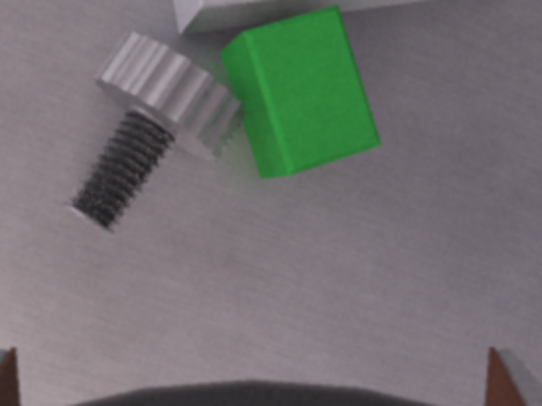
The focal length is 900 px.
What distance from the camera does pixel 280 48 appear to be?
22.7cm

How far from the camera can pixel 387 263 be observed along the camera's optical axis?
27.0 cm

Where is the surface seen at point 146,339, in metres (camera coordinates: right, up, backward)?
(-0.035, -0.038, -0.253)

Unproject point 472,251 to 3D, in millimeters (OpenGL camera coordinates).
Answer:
(61, -15, -276)

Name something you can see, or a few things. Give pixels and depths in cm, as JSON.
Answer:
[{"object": "bolt", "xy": [152, 123], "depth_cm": 22.9}, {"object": "block", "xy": [300, 93], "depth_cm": 22.8}]

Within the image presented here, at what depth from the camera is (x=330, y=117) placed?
230 millimetres

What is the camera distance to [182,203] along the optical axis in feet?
0.837

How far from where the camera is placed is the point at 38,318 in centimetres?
24.6

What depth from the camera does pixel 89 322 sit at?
24.9cm

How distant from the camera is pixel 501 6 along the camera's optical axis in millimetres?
279

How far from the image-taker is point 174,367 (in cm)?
25.5
